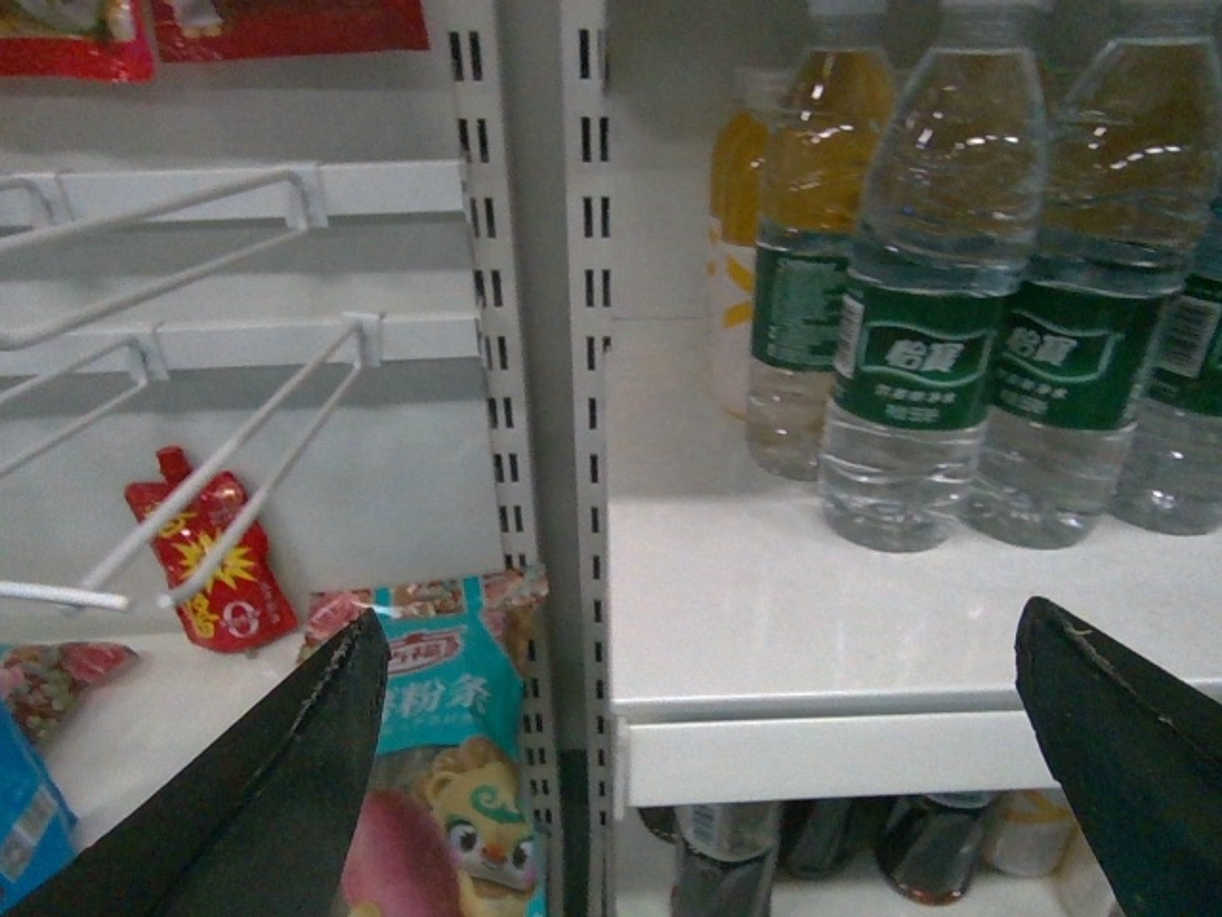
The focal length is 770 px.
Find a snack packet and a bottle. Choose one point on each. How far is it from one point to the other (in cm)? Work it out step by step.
Snack packet: at (239, 612), depth ≈ 61.9 cm
Bottle: at (948, 224), depth ≈ 27.1 cm
Difference across the image ≈ 47.4 cm
Depth difference = 61.9 − 27.1 = 34.8 cm
Total distance = √(difference across the image² + depth difference²) = √(47.4² + 34.8²) = 58.8 cm
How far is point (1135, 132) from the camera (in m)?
0.27
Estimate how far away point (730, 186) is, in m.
0.41
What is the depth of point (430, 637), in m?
0.59
